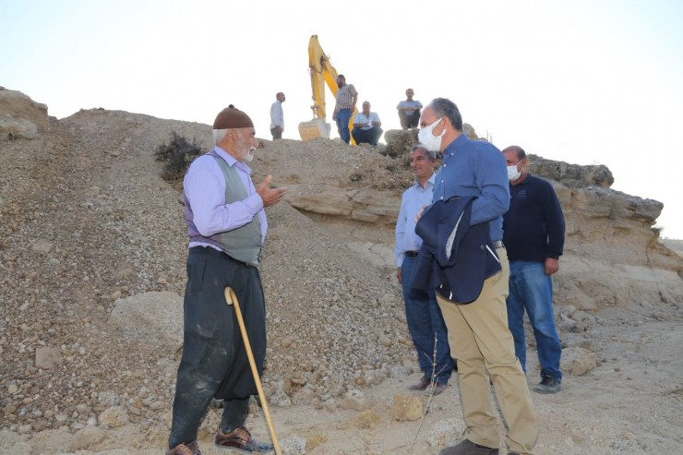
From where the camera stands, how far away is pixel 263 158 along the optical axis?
35.6 ft

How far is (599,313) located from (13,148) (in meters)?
9.69

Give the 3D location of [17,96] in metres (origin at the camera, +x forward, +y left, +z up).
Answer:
(8.95, 5.41, 2.19)

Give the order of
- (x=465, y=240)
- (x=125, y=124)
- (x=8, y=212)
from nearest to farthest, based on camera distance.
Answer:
1. (x=465, y=240)
2. (x=8, y=212)
3. (x=125, y=124)

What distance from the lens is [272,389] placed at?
4855 millimetres

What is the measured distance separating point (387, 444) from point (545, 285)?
1998 mm

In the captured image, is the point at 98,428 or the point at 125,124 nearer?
the point at 98,428

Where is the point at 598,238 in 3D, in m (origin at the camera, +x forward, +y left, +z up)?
(10.12, -4.85, -0.21)

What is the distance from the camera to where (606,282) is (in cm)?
937

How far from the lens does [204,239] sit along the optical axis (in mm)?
3137

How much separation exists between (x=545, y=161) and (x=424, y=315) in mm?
7161

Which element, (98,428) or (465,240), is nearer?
(465,240)

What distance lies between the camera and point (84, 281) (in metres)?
5.89

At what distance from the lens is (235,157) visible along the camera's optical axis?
3.35 meters

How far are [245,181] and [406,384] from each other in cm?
277

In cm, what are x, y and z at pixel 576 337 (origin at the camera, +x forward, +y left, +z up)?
(750, -328, -154)

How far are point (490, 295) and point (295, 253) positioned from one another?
4.83 meters

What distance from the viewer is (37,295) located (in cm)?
545

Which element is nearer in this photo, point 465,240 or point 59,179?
point 465,240

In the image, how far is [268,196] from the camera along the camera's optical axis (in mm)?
3131

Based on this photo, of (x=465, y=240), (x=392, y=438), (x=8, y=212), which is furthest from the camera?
(x=8, y=212)

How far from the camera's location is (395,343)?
6.27 meters

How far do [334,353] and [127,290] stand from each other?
2.37 metres
